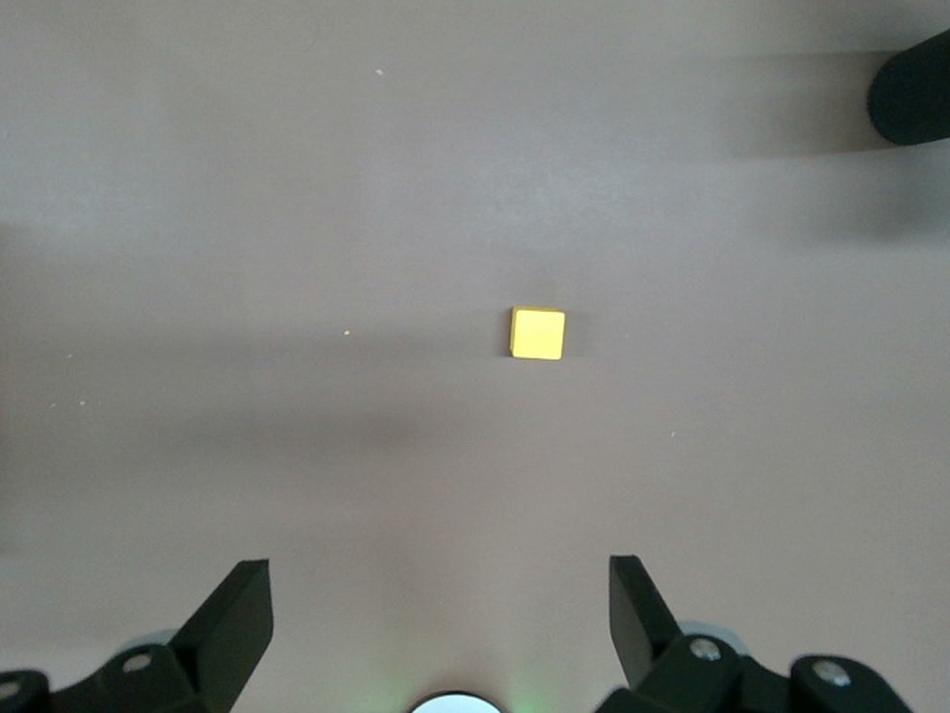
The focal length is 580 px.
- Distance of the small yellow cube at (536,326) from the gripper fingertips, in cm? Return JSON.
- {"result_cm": 44.3}
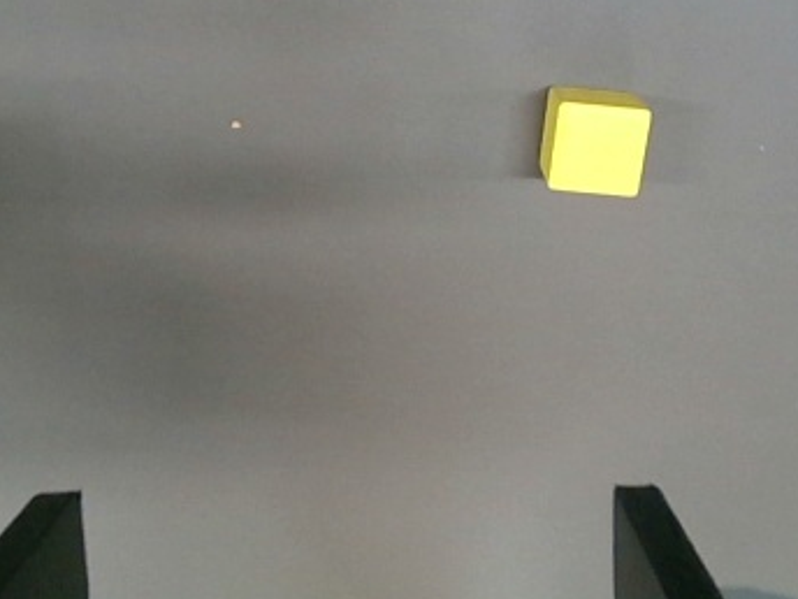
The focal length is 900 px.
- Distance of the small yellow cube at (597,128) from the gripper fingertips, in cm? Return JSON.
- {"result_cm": 34.4}
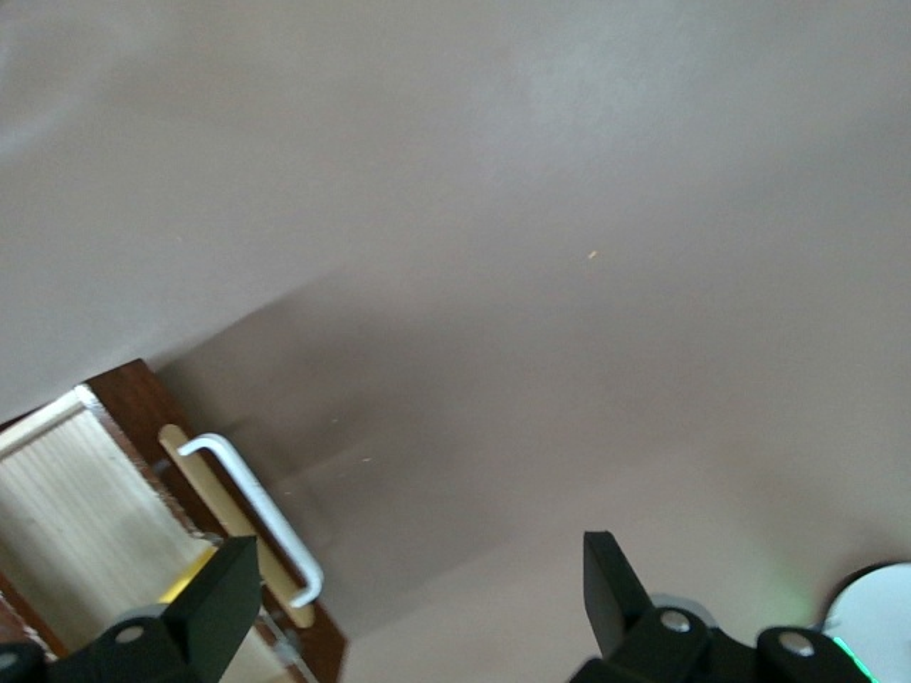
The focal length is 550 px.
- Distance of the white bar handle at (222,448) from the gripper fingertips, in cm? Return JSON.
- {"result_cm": 32.6}
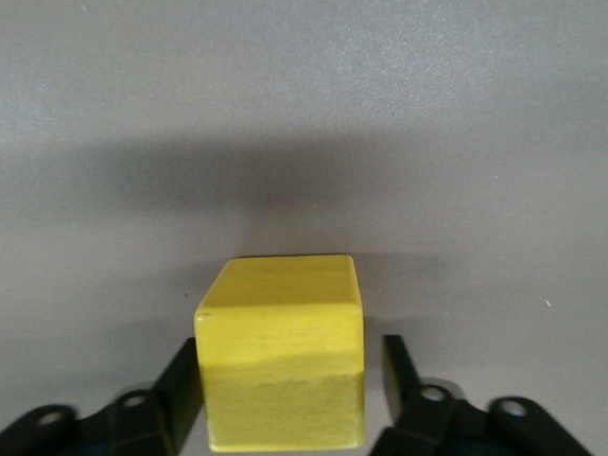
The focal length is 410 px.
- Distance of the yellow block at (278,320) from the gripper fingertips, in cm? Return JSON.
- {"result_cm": 5.2}
